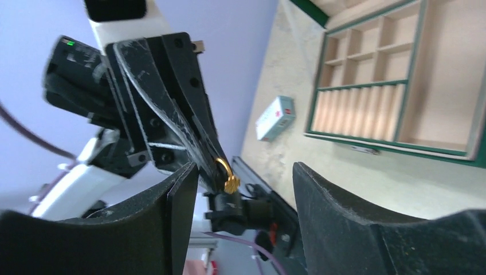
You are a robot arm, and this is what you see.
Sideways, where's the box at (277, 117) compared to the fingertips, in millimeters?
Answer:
66 millimetres to the right.
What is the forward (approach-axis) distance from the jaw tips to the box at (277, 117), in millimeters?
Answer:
293 millimetres.
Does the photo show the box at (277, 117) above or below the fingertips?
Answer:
Above.
